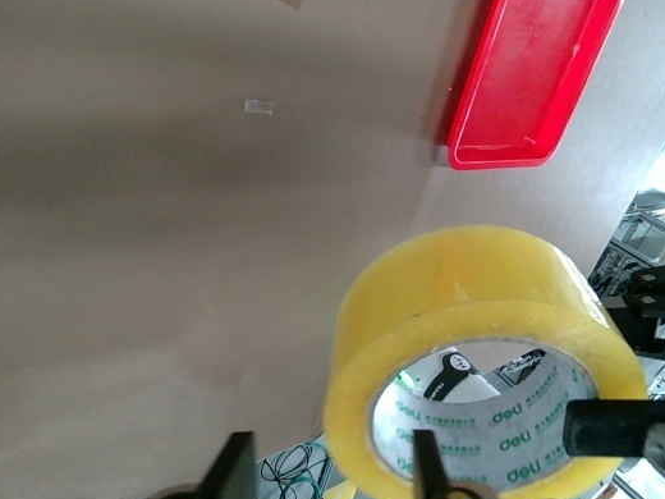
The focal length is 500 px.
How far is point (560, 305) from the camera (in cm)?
21.4
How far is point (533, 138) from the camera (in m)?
0.841
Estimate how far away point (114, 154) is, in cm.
45.1
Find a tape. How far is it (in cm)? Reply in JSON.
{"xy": [491, 291], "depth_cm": 21.6}
